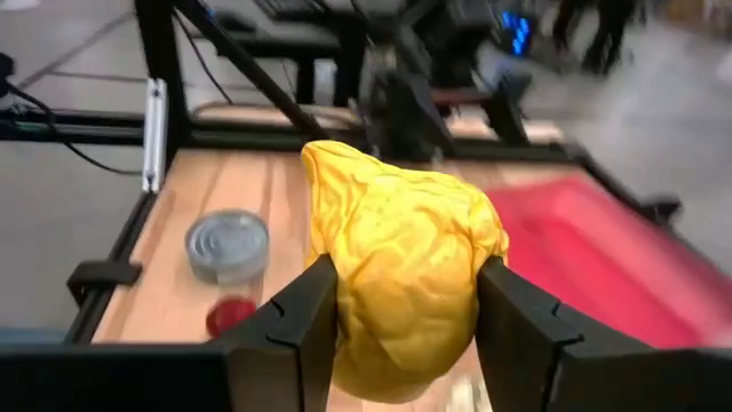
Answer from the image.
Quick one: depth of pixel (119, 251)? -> Pixel (119, 251) sits about 39.7 centimeters away.
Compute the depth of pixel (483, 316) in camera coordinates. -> 9.0 centimeters, roughly.
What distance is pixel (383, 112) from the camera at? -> Pixel (383, 112) sits about 39.2 centimeters away.
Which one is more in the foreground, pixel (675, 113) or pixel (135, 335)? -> Pixel (135, 335).
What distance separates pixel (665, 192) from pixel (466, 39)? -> Just about 281.7 centimeters.
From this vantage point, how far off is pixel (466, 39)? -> The camera is 37.2 centimeters from pixel (466, 39).
